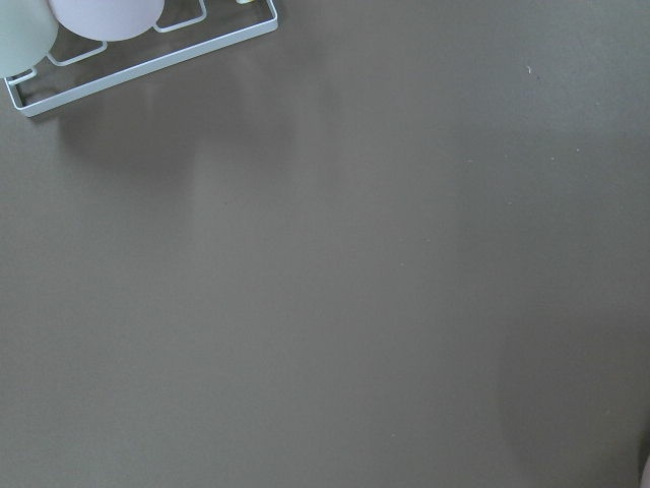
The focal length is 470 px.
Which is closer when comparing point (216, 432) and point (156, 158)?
point (216, 432)

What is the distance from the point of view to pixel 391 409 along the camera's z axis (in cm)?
37.6

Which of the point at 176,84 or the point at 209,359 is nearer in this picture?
the point at 209,359

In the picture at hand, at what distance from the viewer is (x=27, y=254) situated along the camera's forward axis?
1.230ft

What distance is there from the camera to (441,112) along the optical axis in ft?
1.366

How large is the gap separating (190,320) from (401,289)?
17.3 centimetres

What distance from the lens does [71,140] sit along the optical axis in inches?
15.37

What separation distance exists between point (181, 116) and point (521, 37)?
314 mm

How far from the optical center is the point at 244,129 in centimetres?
40.2

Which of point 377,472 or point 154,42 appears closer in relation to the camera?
point 377,472

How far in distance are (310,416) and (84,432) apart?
0.172 meters

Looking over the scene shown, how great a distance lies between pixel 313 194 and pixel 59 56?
24.2cm

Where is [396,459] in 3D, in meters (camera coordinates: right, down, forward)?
(0.056, 0.167, 0.371)

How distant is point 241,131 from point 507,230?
0.795 feet

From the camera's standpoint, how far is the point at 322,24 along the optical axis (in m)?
0.421

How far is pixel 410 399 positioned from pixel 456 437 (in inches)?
1.86

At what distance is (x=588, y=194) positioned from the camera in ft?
1.360

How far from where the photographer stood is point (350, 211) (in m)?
0.398

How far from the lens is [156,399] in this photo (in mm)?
366

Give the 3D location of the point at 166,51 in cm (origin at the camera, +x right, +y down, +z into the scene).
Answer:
(-13.7, -16.8, 40.5)

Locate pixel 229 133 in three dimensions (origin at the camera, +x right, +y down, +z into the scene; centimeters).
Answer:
(-8.2, -9.6, 40.0)
